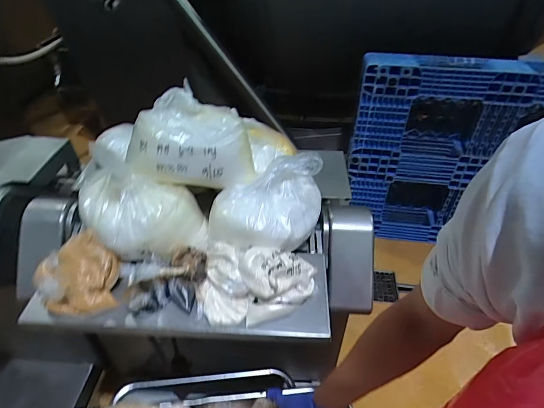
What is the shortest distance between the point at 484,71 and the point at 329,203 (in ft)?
3.57

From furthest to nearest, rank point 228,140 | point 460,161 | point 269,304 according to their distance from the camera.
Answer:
point 460,161 → point 228,140 → point 269,304

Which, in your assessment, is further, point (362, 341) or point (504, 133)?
point (504, 133)

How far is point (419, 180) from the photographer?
2.05 metres

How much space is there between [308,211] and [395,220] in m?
1.68

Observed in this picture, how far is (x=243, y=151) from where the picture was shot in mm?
837

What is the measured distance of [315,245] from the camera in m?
0.86

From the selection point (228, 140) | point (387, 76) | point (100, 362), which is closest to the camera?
point (228, 140)

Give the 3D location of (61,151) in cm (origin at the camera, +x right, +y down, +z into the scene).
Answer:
(-72.0, -18.1, 124.6)

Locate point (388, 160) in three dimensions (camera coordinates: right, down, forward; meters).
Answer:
(0.634, -0.236, 1.976)

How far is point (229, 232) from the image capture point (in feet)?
2.38

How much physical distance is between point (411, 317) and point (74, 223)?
807mm

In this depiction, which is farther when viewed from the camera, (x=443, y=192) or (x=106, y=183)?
(x=443, y=192)

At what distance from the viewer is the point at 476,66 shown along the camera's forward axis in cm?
166.3

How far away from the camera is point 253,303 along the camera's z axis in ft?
2.32

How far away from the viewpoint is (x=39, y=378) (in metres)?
1.60

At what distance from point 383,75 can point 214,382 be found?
4.926 feet

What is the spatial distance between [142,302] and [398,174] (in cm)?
165.3

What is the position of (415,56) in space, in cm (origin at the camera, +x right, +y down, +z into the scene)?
(68.7, -70.4, 173.9)

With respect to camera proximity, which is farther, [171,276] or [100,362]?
[100,362]

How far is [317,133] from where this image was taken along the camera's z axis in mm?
2440

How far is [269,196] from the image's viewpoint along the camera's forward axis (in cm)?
76.3

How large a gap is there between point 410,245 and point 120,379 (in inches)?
67.73
